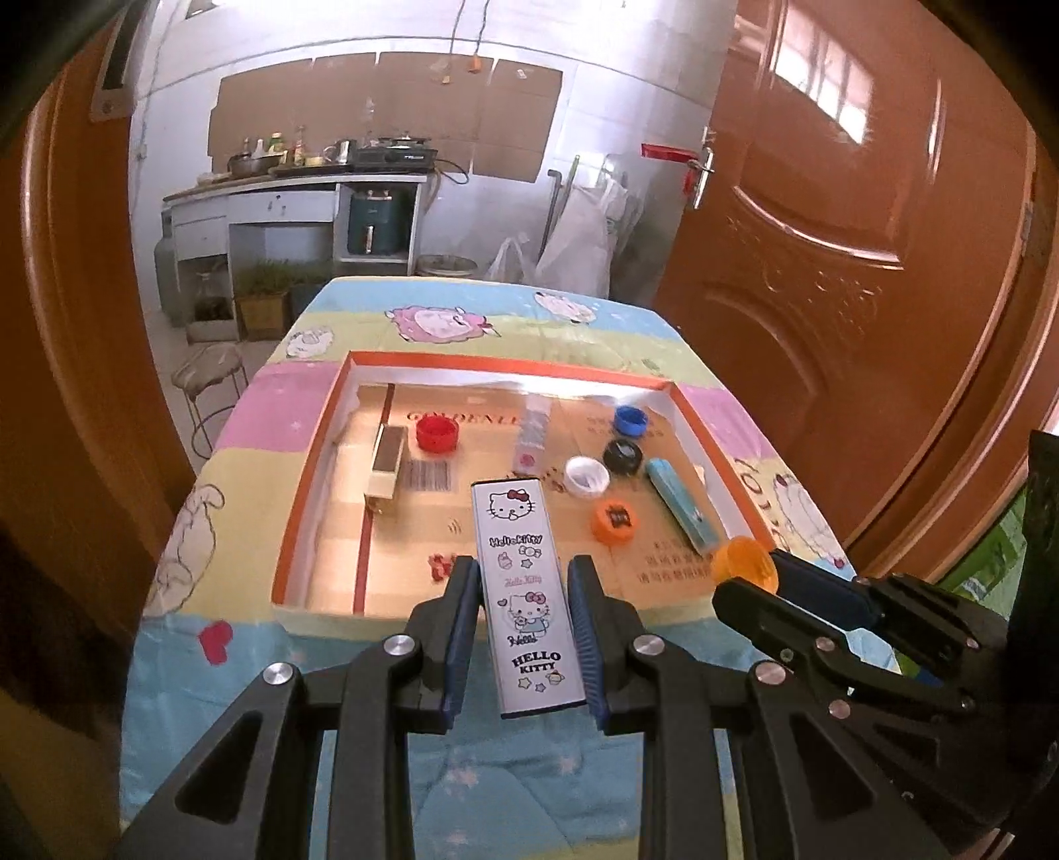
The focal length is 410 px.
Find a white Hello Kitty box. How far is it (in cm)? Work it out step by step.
Pixel: (523, 596)
Opposite edges: (487, 601), (562, 590)
Apparent size = √((562 - 487)² + (601 - 590)²) = 76 px
True size ≈ 2.2 cm
Distance = focal length × true size / apparent size = 410 × 2.2 / 76 = 11.9 cm
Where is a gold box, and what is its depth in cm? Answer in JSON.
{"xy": [386, 467], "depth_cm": 23.5}
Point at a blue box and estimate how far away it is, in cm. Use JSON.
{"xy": [682, 507], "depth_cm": 27.1}
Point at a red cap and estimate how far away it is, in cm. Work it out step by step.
Pixel: (437, 437)
Opposite edges: (415, 434), (459, 434)
Apparent size = 459 - 415 = 44 px
True size ≈ 3.0 cm
Distance = focal length × true size / apparent size = 410 × 3.0 / 44 = 28.0 cm
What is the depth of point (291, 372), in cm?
32.2
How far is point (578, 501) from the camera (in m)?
0.270
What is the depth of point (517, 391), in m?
0.355
